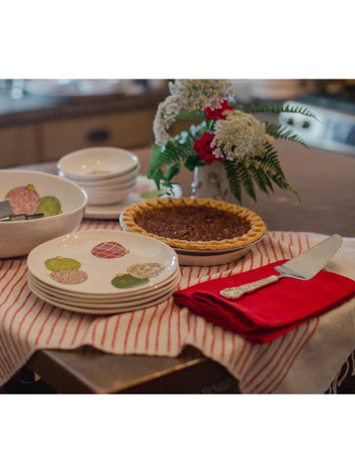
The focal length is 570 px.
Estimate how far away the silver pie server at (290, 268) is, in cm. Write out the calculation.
Edges: (222, 296), (342, 237)
True span ≈ 23.8 cm
Span in the image = sqrt((342 - 222)^2 + (296 - 237)^2) = 134 px
Distance from the camera = focal length * true span / span in the image = 570 * 23.8 / 134 = 101.2 cm
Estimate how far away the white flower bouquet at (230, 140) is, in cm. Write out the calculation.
Edges: (154, 117), (314, 117)
True span ≈ 35.6 cm
Span in the image = 314 - 154 = 160 px
Distance from the camera = focal length * true span / span in the image = 570 * 35.6 / 160 = 126.8 cm
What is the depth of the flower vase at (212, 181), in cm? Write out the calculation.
Edges: (191, 184), (228, 185)
True span ≈ 8.9 cm
Span in the image = sqrt((228 - 191)^2 + (185 - 184)^2) = 37 px
Distance from the camera = focal length * true span / span in the image = 570 * 8.9 / 37 = 137.1 cm
